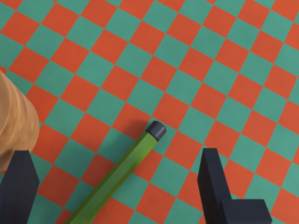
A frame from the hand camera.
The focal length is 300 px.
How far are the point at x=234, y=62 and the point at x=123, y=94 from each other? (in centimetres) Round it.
The distance separating the point at x=234, y=62 and the point at x=123, y=94 is roughly 8 cm.
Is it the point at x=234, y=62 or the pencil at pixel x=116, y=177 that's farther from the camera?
Between the point at x=234, y=62 and the pencil at pixel x=116, y=177, the greater distance from the camera belongs to the point at x=234, y=62.
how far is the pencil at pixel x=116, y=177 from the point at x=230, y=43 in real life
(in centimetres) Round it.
The Euclidean distance from the point at x=230, y=43 to the pencil at pixel x=116, y=177 measures 11 cm.
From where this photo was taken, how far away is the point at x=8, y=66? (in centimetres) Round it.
The distance from the camera to the point at x=8, y=66 is 18 cm.
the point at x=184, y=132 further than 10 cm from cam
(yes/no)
Yes
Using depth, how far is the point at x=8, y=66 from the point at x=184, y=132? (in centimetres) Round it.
The straight-line distance between the point at x=8, y=66 and the point at x=184, y=132 is 11 cm.
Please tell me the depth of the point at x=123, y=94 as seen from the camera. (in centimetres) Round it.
In this image, the depth of the point at x=123, y=94 is roughly 18 cm.
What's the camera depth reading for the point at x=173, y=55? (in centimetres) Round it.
The point at x=173, y=55 appears at a camera distance of 19 cm.
